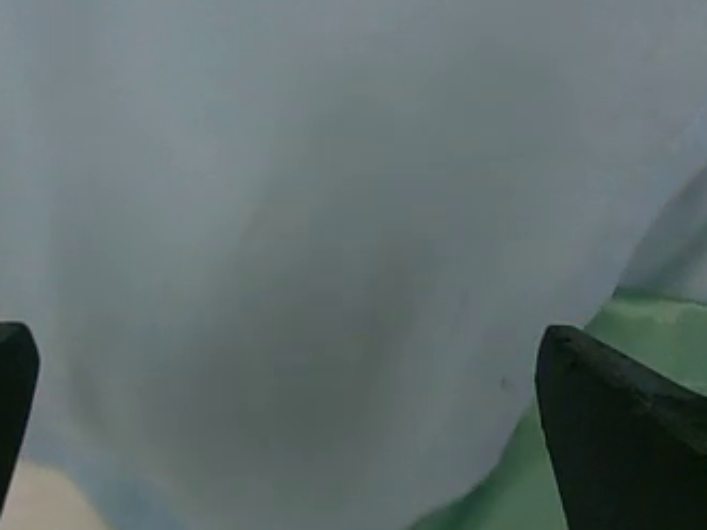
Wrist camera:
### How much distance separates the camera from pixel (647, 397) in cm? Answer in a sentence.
From where the picture was taken, pixel (647, 397) is about 10.7 cm away.

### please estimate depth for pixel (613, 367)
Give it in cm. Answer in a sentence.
The image puts pixel (613, 367) at a depth of 12.0 cm.

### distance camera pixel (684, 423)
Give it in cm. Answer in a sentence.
The image puts pixel (684, 423) at a depth of 9.7 cm.

